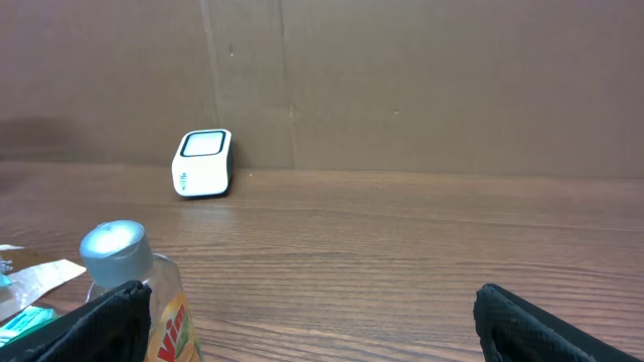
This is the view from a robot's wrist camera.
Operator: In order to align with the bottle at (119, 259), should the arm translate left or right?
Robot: Going by the photo, left.
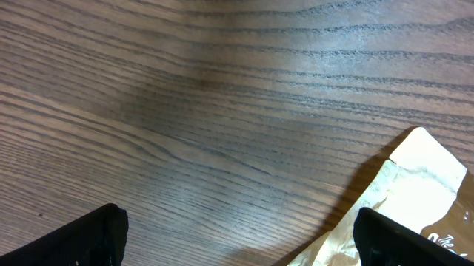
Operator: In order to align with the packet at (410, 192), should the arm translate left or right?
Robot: Going by the photo, right.
